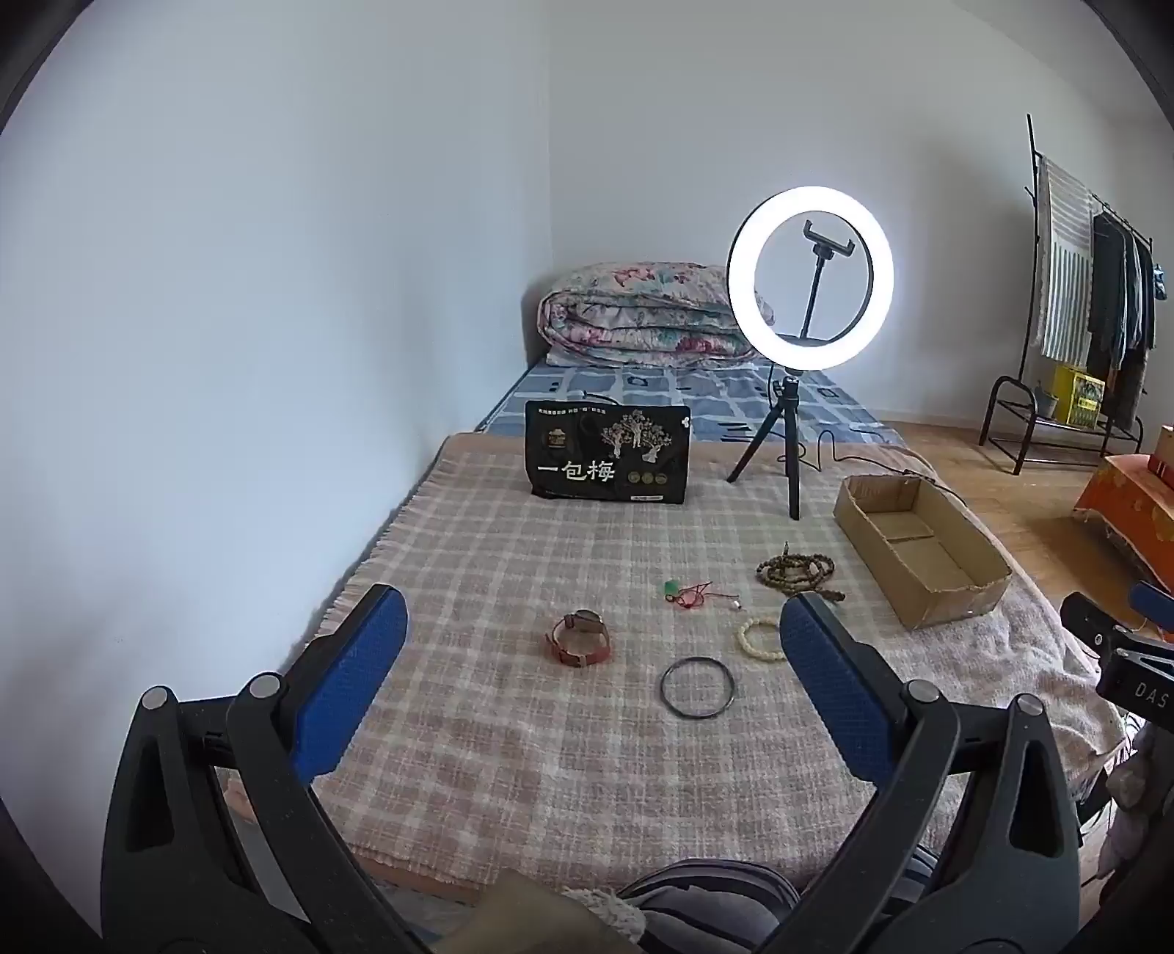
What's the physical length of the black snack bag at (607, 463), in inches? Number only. 9.3
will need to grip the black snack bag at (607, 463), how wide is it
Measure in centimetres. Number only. 14.5
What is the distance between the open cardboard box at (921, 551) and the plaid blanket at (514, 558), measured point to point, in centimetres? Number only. 56.3
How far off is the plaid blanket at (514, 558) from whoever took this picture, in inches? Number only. 21.5
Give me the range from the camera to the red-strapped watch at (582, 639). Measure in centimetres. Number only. 42.5
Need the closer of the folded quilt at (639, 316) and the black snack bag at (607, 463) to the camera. black snack bag
